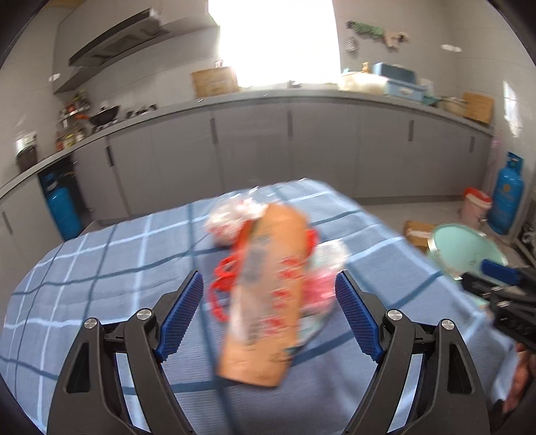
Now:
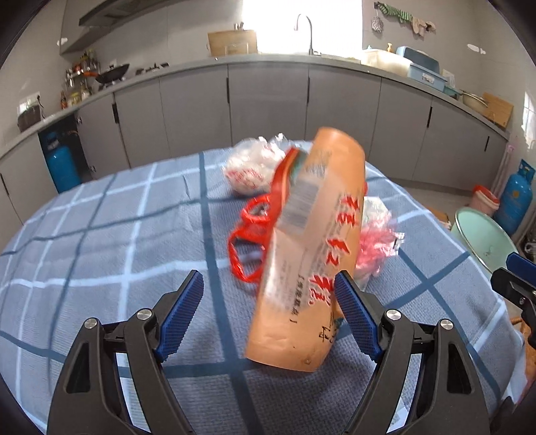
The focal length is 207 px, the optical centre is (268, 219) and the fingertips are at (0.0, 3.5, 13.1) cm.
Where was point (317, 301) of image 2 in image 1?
[270, 335]
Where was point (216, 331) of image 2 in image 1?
[205, 358]
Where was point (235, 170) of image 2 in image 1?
[214, 226]
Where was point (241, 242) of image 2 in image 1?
[220, 290]
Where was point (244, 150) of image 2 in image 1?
[221, 207]
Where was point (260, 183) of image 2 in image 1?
[237, 235]
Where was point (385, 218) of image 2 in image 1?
[340, 259]
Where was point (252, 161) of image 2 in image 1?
[229, 216]
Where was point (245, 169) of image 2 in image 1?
[223, 225]
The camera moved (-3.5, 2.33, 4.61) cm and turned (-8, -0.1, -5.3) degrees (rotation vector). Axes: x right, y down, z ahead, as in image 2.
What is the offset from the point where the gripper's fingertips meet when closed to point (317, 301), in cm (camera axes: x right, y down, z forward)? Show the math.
Same point in image 1: (270, 335)
Lens distortion: too large to triangulate
Depth by eye ≈ 11.3 cm
Right of the camera ≈ 2.9 cm
Down from the camera ≈ 4.8 cm
Offset = (right, down, depth) - fingertips = (2.9, 4.8, 11.3) - (0.0, 3.5, 13.1) = (2.9, 1.3, -1.8) cm
Between the fingers? maybe
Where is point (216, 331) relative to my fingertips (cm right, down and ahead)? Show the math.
Same point in image 1: (205, 358)
Lens distortion: too large to triangulate
Depth by eye ≈ 14.6 cm
Right of the camera ≈ -4.1 cm
Down from the camera ≈ 9.0 cm
Offset = (right, down, depth) - fingertips = (-4.1, 9.0, 14.6) - (0.0, 3.5, 13.1) = (-4.1, 5.5, 1.5) cm
Between the fingers? no
